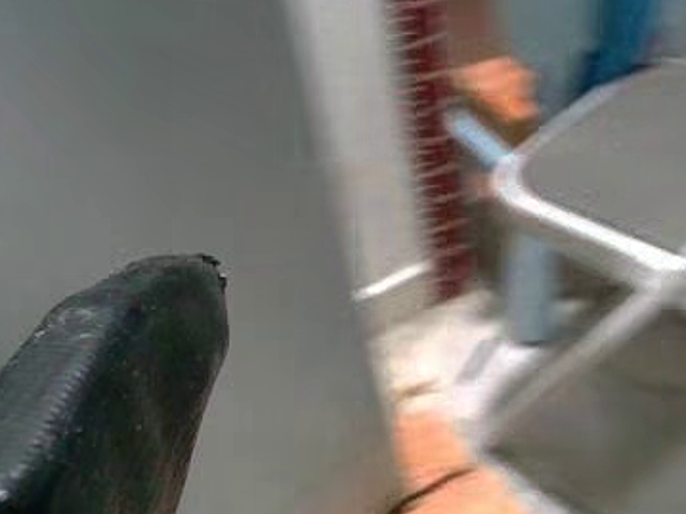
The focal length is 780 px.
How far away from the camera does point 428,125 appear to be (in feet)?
3.38

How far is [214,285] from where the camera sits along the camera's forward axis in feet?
0.33

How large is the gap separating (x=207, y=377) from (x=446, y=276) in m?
1.09

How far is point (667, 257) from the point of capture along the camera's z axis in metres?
0.65

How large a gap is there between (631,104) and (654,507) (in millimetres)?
475

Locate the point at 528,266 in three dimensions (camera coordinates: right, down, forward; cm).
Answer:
(25.4, 1.4, 105.2)

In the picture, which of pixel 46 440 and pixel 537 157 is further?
pixel 537 157

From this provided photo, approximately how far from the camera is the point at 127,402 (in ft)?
0.24

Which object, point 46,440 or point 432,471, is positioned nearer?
point 46,440

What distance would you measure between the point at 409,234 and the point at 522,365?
248mm

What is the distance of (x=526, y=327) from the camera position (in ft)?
3.64

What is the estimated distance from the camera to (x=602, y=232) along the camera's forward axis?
0.70 metres

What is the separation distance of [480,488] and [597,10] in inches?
21.39

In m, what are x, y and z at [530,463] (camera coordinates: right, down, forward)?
(0.236, 0.261, 0.965)

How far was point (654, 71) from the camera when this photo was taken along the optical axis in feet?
2.97

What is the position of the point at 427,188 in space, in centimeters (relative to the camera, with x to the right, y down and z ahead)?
(11.7, -9.6, 108.1)

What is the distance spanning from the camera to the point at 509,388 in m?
1.06

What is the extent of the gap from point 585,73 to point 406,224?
334 mm

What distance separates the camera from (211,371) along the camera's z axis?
0.10 metres
